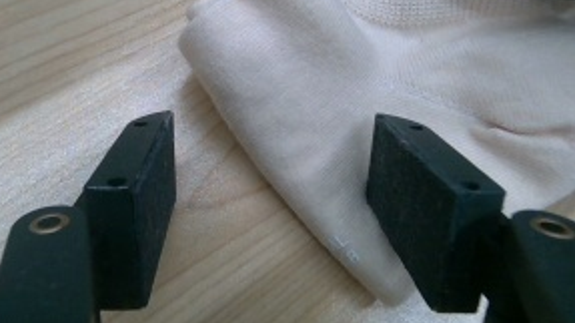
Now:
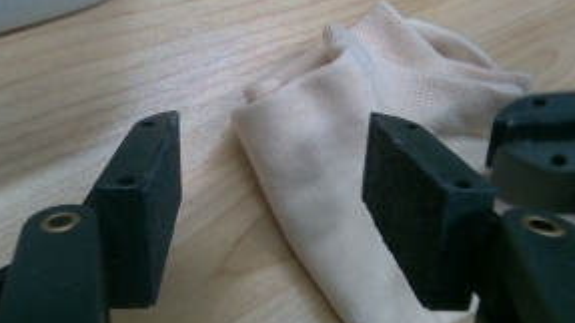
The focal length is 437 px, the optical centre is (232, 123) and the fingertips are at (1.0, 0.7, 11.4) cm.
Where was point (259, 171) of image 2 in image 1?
[213, 97]
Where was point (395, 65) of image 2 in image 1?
out of view
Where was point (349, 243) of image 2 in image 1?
[325, 162]
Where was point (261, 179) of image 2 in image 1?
[218, 106]
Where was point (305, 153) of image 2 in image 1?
[257, 68]
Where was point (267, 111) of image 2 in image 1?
[205, 28]
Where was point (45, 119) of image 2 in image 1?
[0, 73]
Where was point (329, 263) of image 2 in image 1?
[303, 188]
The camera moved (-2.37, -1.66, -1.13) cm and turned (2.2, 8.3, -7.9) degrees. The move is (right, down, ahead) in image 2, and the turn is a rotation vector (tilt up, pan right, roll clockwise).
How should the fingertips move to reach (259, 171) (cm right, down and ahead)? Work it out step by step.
In image 1: (213, 97)
Lens distortion: small
Without the rotation = (213, 97) rotated by (-2.2, -8.3, 7.9) degrees = (152, 107)
Disparity in x = 152 − 259 = -107 px
Pixels from centre = 152 − 232 = -80 px
Depth = (focal length × move right − pixels from centre × move ahead) / disparity = (437 × (-2.37) − (-80) × (-1.13)) / (-107) = (-1035.69 − 90.4) / (-107) = -1126.09 / (-107) = 10.5 cm
Right of the camera = (x − centre x) × depth / focal length = (259 − 232) × 10.5 / 437 = 0.6 cm
Down from the camera = (y − centre y) × depth / focal length = (171 − 123) × 10.5 / 437 = 1.2 cm
From the fingertips = (right, down, depth) − fingertips = (0.6, 1.2, 10.5) − (1.0, 0.7, 11.4) = (-0.4, 0.5, -0.9) cm
Would the fingertips close on that exact spot? yes
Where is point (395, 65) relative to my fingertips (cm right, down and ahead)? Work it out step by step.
In image 1: out of view, so can't triangulate
Depth ≈ 12.5 cm
Right of the camera = (x − centre x) × depth / focal length = (395 − 232) × 12.5 / 437 = 4.7 cm
Down from the camera = (y − centre y) × depth / focal length = (65 − 123) × 12.5 / 437 = -1.7 cm
From the fingertips = (right, down, depth) − fingertips = (4.7, -1.7, 12.5) − (1.0, 0.7, 11.4) = (3.7, -2.4, 1.1) cm
Would the fingertips close on that exact spot? no
